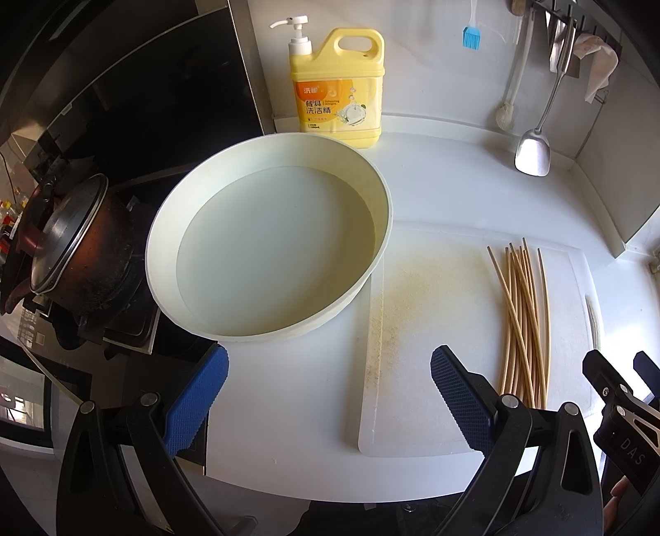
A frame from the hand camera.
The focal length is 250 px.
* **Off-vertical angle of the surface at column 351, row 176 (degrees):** 8
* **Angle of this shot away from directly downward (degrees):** 30
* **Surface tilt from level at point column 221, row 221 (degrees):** 1
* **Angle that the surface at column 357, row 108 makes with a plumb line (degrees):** 0
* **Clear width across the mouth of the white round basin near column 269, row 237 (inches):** 10.9
